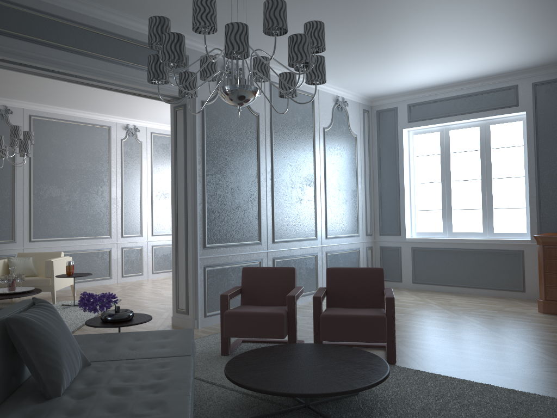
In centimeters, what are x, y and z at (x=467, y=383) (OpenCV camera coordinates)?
(114, 110, 291)

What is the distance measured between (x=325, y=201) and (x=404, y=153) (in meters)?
1.54

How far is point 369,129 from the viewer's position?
710cm

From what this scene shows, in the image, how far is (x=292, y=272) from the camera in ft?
12.8

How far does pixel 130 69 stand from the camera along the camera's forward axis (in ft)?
13.5

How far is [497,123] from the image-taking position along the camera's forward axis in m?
6.18

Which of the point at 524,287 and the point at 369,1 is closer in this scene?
the point at 369,1

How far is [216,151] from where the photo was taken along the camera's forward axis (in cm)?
482

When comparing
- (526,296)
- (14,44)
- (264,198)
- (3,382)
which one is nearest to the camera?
(3,382)

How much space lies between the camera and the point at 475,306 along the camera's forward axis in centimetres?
537

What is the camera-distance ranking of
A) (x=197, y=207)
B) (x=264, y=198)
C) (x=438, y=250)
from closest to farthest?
(x=197, y=207) < (x=264, y=198) < (x=438, y=250)

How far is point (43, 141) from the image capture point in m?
7.12

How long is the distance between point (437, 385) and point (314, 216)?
3287 millimetres

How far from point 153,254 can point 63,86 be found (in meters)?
3.40

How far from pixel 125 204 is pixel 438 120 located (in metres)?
5.13

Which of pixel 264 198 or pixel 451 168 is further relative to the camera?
pixel 451 168

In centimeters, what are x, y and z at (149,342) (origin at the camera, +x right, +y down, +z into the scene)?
(-70, 77, 262)

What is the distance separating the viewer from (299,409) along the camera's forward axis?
257 cm

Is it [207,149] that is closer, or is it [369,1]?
[369,1]

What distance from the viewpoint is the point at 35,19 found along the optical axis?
3.52 m

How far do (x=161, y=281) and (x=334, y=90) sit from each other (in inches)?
168

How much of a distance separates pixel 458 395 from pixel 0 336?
2.33 metres

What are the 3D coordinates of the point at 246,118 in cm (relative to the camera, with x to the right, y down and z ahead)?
(-35, -88, 515)
